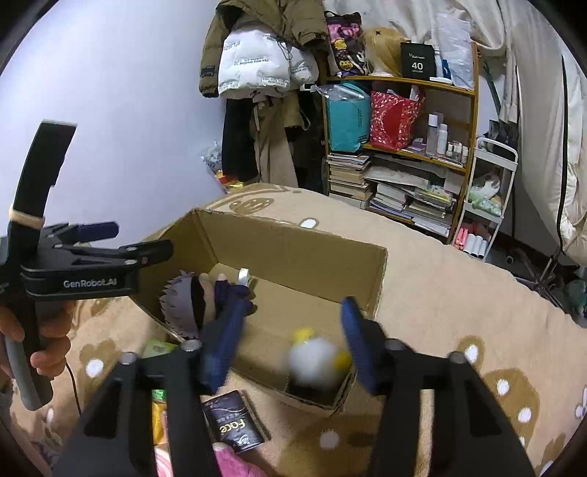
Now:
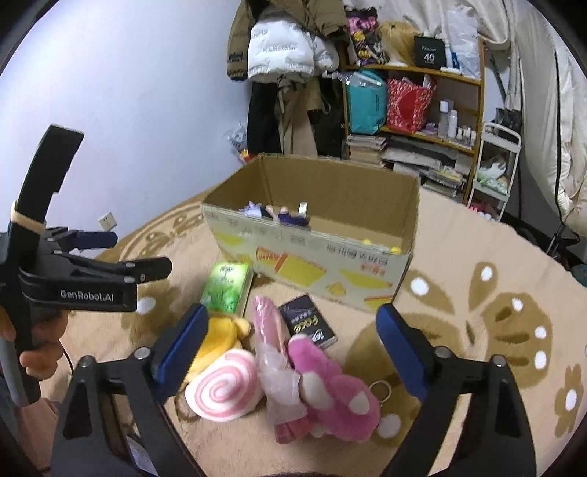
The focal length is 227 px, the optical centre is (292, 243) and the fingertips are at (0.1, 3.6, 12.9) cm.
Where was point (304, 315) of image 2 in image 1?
[231, 416]
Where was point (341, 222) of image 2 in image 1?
[293, 289]
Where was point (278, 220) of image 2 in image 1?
[212, 293]
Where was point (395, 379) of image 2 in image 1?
out of view
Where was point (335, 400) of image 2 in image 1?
out of view
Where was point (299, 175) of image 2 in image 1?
[241, 235]
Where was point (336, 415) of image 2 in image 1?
out of view
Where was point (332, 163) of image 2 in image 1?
[279, 225]
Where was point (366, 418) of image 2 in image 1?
out of view
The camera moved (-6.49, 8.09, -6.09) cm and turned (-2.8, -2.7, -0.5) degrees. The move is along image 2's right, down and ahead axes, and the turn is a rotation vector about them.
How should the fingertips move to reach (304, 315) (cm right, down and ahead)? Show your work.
Same point in image 1: (231, 416)
Lens distortion: too large to triangulate
Depth by eye ≈ 24.0 cm
Right of the camera ≈ 1.3 cm
Down from the camera ≈ 7.8 cm
Offset = (right, down, depth) - fingertips = (1.3, 7.8, 24.0) - (0.1, 3.6, 12.9) = (1.2, 4.2, 11.1) cm
Between the fingers? no
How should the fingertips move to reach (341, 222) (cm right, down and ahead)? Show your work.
Same point in image 1: (293, 289)
Lens distortion: small
With the camera's turn undone = (293, 289) rotated by (2.8, 2.7, 0.5) degrees = (303, 278)
Parallax in y = 278 - 222 = 56 px
Pixels from centre = 278 - 243 = 35 px
Depth = (focal length · move down - pixels from centre · move ahead) / parallax = (227 · 8.09 - 35 · (-6.09)) / 56 = (1836.43 - (-213.15)) / 56 = 2049.58 / 56 = 36.6 cm
Right of the camera = (x - centre x) · depth / focal length = (341 - 292) · 36.6 / 227 = 7.9 cm
Down from the camera = (y - centre y) · depth / focal length = (222 - 243) · 36.6 / 227 = -3.4 cm
Offset = (right, down, depth) - fingertips = (7.9, -3.4, 36.6) - (0.1, 3.6, 12.9) = (7.8, -7.0, 23.7) cm
Between the fingers? no
